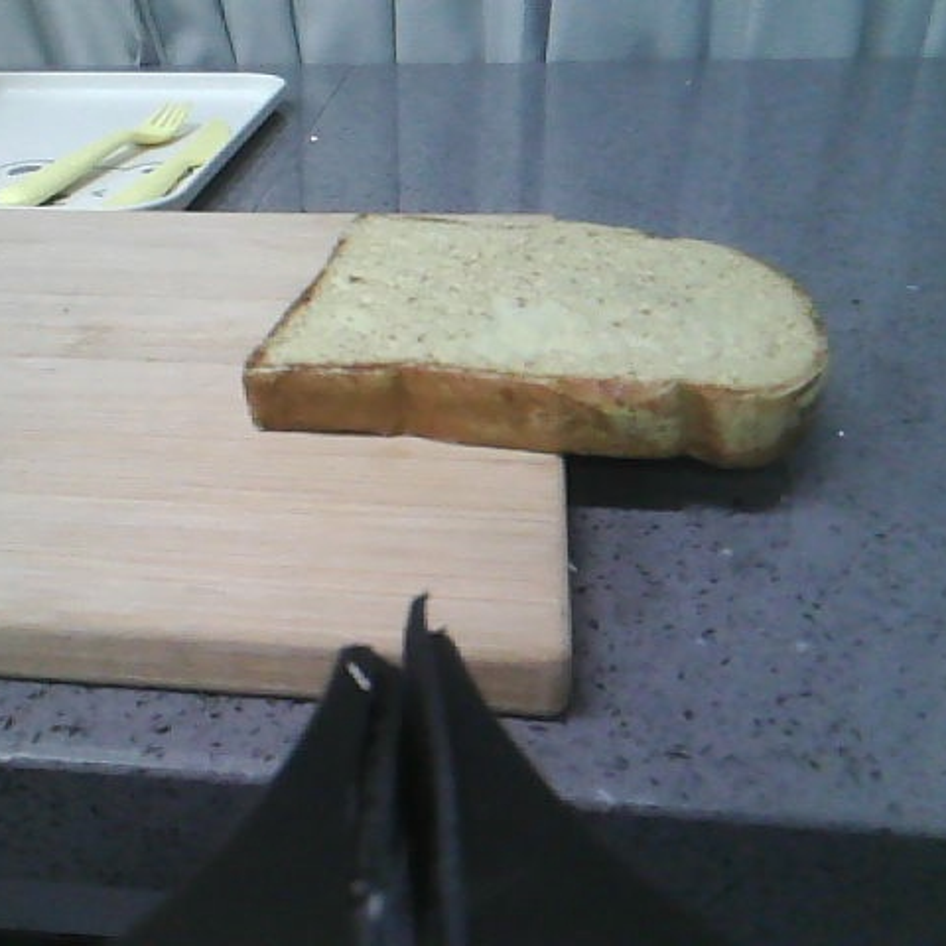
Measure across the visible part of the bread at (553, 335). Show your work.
Actual span ≈ 14.0 cm
Edges: (287, 314), (827, 357)
Span in the image = √((827 − 287)² + (357 − 314)²) = 542 px
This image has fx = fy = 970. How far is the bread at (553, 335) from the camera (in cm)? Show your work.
Depth = focal length × actual span / span in the image = 970 × 14.0 / 542 = 25.1 cm
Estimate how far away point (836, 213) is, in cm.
42.1
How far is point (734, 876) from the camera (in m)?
0.17
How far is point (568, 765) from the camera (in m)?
0.18
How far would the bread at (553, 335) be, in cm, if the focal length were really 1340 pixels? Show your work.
Depth = focal length × actual span / span in the image = 1340 × 14.0 / 542 = 34.6 cm
